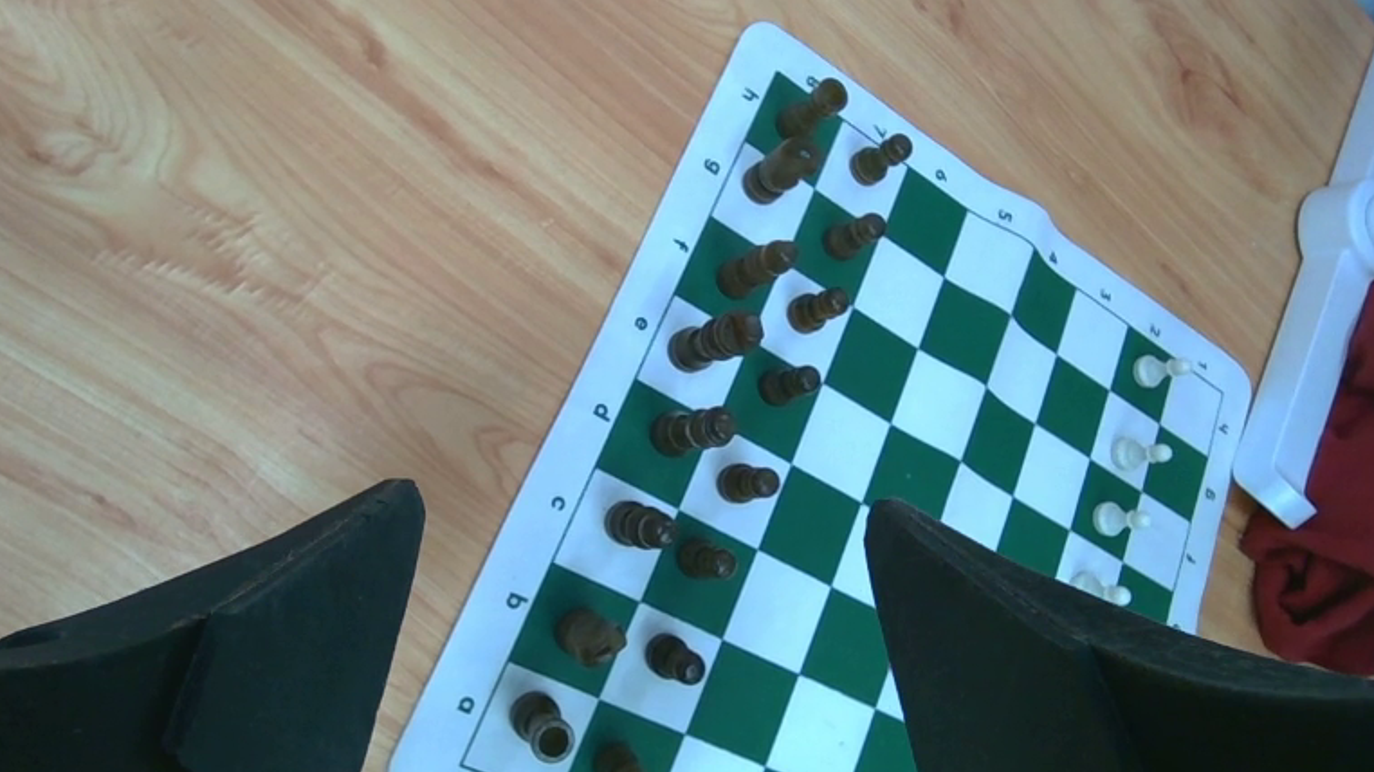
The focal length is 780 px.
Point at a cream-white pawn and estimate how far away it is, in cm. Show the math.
Pixel: (1136, 453)
Edges: (1111, 453), (1172, 453)
Apparent span = 1172 − 1111 = 61 px
Actual span ≈ 3.0 cm
Distance = focal length × actual span ÷ apparent span = 780 × 3.0 ÷ 61 = 38.4 cm
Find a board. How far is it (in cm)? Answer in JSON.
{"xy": [976, 403], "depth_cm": 35.0}
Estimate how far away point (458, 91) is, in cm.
28.3
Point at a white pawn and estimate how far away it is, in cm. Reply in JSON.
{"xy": [1109, 520], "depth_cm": 36.5}
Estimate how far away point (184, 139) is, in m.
0.250
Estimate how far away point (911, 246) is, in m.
0.345
